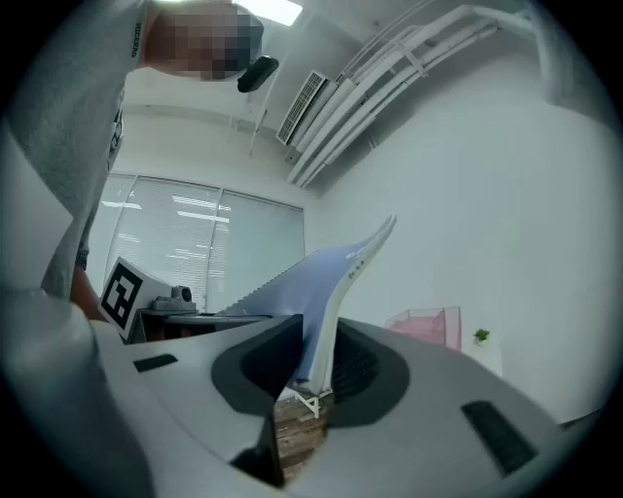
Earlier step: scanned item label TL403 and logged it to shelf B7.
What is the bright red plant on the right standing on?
The plant is green, not red; it's on something white.
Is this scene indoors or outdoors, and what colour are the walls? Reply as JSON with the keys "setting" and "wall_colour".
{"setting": "indoors", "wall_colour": "white"}
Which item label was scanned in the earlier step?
TL403
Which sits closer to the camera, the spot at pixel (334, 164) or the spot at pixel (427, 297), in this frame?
spot at pixel (427, 297)
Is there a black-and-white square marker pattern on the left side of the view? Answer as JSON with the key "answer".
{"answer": "yes"}
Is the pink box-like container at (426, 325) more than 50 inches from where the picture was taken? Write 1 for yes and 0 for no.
0
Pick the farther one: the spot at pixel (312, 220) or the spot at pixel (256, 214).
spot at pixel (312, 220)
